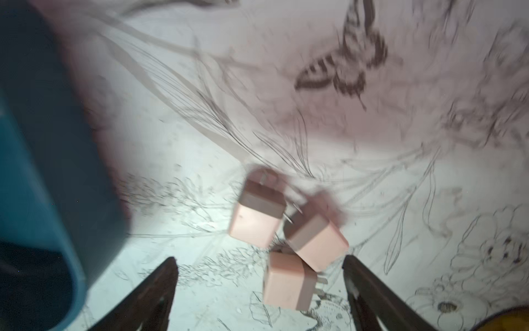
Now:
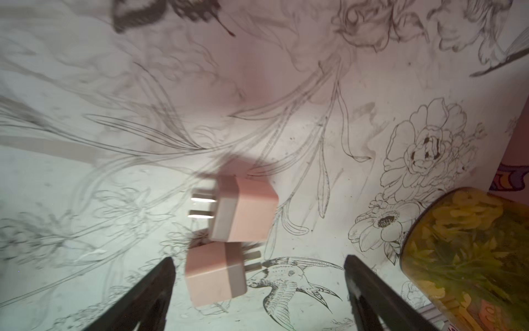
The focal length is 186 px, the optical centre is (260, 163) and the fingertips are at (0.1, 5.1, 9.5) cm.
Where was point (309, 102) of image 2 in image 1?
[405, 170]
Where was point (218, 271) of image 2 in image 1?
[296, 279]
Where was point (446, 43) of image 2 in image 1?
out of view
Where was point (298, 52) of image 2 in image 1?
[408, 132]
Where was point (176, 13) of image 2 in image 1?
[334, 86]
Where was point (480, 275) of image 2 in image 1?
out of view
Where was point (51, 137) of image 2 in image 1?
[228, 138]
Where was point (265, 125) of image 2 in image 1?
[364, 176]
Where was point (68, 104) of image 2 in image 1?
[248, 122]
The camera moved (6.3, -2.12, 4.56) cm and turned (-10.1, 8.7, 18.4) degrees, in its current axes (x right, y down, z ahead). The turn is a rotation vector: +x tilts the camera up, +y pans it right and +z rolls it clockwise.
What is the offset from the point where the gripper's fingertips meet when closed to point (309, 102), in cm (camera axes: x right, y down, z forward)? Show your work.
Same point in image 1: (405, 170)
Lens distortion: small
With the camera's turn undone = (405, 170) rotated by (10.1, -8.7, -18.4) degrees = (358, 100)
Shift in x = 358 - 309 = 49 px
Pixels from centre = 358 - 260 = 98 px
Depth = (focal length * move right - pixels from centre * move ahead) / shift = (186 * 6.3 - 98 * 4.56) / 49 = (1171.8 - 446.88) / 49 = 724.92 / 49 = 14.8 cm
Right of the camera ≈ 3.9 cm
Down from the camera ≈ -4.5 cm
From the fingertips = (right, down, depth) - fingertips = (3.9, -4.5, 14.8) - (0.1, 5.1, 9.5) = (3.8, -9.6, 5.3) cm
Between the fingers? no
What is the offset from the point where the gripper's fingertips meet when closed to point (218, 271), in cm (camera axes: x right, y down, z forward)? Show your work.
Same point in image 1: (296, 279)
Lens distortion: small
With the camera's turn undone = (296, 279) rotated by (10.1, -8.7, -18.4) degrees = (292, 225)
Shift in x = 292 - 218 = 74 px
Pixels from centre = 292 - 260 = 32 px
Depth = (focal length * move right - pixels from centre * move ahead) / shift = (186 * 6.3 - 32 * 4.56) / 74 = (1171.8 - 145.92) / 74 = 1025.88 / 74 = 13.9 cm
Right of the camera ≈ -3.1 cm
Down from the camera ≈ 7.6 cm
From the fingertips = (right, down, depth) - fingertips = (-3.1, 7.6, 13.9) - (0.1, 5.1, 9.5) = (-3.2, 2.5, 4.4) cm
Between the fingers? no
